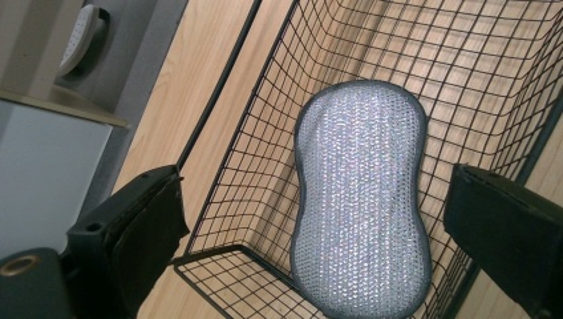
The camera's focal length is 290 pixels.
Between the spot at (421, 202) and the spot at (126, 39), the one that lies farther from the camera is the spot at (126, 39).
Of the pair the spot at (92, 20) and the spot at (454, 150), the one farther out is the spot at (92, 20).
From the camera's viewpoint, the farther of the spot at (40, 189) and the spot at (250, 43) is the spot at (40, 189).
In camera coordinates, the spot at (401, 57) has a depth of 22.2 cm.
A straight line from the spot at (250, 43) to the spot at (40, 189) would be 131.1 cm long.
